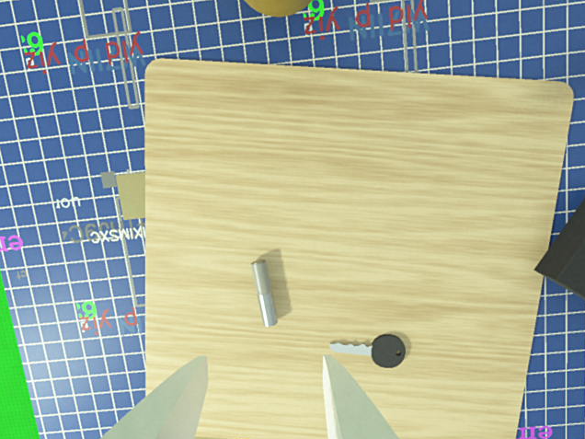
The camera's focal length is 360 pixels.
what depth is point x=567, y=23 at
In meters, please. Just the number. 0.222
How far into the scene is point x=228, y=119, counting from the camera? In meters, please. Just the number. 0.233
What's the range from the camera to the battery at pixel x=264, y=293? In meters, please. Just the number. 0.239
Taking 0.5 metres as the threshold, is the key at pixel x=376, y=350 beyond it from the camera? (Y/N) N.
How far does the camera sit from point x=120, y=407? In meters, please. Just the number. 0.268
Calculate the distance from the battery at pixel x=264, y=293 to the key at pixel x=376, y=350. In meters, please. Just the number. 0.088
